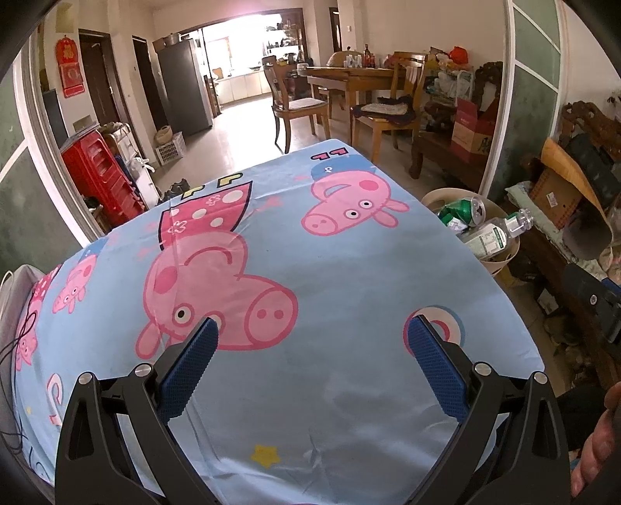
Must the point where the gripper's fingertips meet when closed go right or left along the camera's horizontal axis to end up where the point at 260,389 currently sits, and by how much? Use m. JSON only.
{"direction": "left", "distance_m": 0.051}

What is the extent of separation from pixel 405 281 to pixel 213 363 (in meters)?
0.237

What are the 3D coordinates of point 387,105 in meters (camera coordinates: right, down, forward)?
(0.619, -1.232, 1.622)

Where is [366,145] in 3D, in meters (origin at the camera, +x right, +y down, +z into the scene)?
(0.514, -1.017, 2.035)

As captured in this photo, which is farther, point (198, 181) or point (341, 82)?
point (198, 181)

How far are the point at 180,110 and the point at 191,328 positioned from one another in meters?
4.263

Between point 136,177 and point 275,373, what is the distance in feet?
5.940

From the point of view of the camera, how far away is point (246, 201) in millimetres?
403

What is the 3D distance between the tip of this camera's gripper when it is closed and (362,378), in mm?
122

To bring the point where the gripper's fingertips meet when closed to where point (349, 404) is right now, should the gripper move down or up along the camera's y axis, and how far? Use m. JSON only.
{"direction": "down", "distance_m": 0.104}

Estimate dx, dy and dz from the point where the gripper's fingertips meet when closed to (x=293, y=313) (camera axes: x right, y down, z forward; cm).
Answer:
(-2.0, 3.0, 12.7)

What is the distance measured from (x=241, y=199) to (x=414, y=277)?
12.30 inches

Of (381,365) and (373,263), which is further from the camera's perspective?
(373,263)

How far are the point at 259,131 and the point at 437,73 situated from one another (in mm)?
2239

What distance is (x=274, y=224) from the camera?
354mm

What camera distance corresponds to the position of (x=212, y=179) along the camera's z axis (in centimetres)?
200.1

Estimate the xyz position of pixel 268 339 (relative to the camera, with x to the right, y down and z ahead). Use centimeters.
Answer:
(-4.6, 9.0, 23.9)

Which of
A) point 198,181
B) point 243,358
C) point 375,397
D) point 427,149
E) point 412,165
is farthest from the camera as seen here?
point 198,181

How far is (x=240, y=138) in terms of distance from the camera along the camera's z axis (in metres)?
2.679

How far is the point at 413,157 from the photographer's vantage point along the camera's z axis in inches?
60.56

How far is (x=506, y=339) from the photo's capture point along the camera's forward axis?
19.7 cm

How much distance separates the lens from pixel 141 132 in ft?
6.929

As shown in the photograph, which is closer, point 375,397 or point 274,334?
point 375,397

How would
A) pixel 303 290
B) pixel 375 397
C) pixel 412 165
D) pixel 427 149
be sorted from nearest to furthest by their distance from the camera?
pixel 375 397 < pixel 303 290 < pixel 427 149 < pixel 412 165

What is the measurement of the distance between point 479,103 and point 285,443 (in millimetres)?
2169

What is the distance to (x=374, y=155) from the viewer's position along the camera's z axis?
65.42 inches

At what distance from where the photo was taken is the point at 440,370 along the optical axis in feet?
0.249
